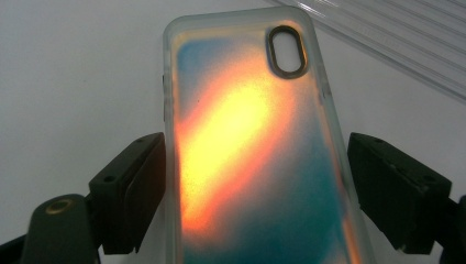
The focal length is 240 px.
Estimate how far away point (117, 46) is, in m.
0.122
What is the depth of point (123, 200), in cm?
6.0
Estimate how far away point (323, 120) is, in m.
0.089
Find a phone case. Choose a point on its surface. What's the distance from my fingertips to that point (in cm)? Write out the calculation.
Where the fingertips would meet: at (255, 145), depth ≈ 11.2 cm
Phone case: at (247, 136), depth ≈ 8.8 cm
Ahead = object depth - fingertip depth = 8.8 - 11.2 = -2.4 cm
Right of the fingertips ≈ -0.5 cm
Down from the fingertips ≈ -0.5 cm
Distance = √(ahead² + right² + down²) = √((-2.4)² + (-0.5)² + (-0.5)²) = 2.5 cm
